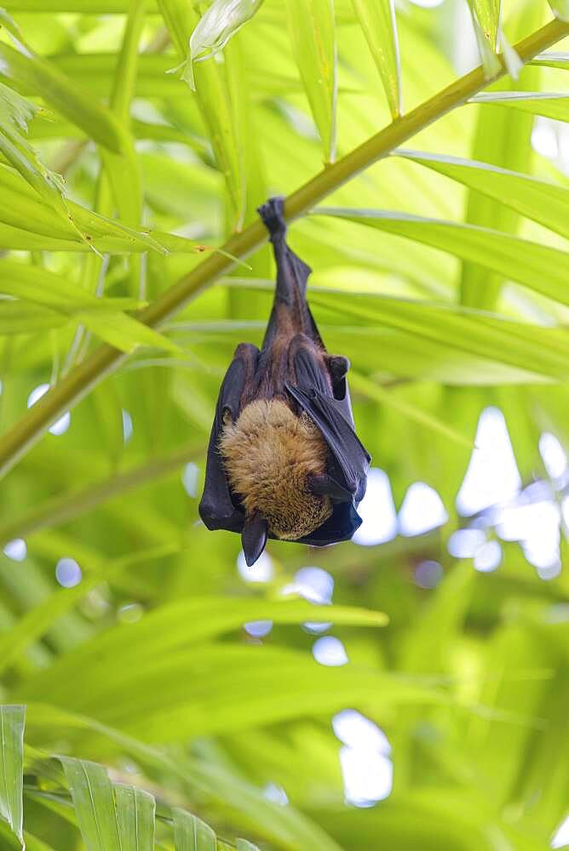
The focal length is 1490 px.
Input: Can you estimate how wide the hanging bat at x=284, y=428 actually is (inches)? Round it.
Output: 4 in, roughly.
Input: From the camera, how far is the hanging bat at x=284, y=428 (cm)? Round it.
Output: 119 cm.
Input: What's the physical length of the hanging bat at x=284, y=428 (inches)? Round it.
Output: 11 in or so.
